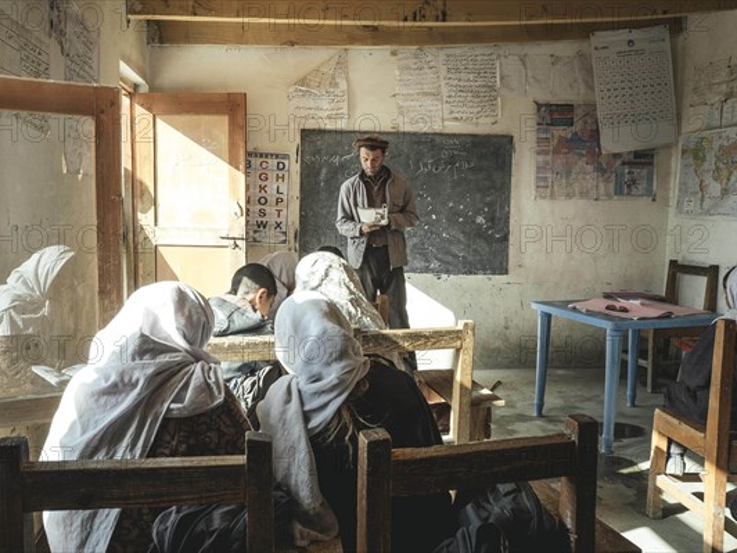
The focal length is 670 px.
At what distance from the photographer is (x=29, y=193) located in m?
2.41

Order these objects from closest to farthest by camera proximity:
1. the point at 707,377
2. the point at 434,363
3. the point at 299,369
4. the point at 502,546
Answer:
the point at 502,546, the point at 299,369, the point at 707,377, the point at 434,363

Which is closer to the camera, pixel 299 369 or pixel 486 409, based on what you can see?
pixel 299 369

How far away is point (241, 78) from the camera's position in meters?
5.30

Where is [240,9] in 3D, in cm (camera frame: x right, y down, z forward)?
(-83, -173, 437)

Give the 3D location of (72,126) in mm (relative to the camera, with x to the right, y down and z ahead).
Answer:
(-1033, -523, 2367)

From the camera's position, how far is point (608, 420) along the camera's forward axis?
140 inches

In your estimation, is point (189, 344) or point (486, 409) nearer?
point (189, 344)

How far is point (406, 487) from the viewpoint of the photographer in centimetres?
103

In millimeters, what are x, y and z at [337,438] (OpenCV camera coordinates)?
(-73, 378, 1570)

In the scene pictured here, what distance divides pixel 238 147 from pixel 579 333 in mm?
3166

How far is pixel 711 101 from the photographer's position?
16.4 feet

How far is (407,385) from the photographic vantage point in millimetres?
1766

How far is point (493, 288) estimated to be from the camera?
5.57m

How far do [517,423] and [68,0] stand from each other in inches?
131

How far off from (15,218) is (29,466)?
1550 mm

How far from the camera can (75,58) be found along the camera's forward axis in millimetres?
3318

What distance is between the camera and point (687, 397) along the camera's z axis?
270cm

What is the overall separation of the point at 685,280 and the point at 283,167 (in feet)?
11.0

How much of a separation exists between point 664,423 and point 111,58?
3612mm

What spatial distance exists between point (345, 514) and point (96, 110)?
1.62 m

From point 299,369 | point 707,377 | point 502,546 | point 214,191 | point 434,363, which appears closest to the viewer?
point 502,546

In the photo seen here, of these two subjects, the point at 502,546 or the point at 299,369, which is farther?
the point at 299,369
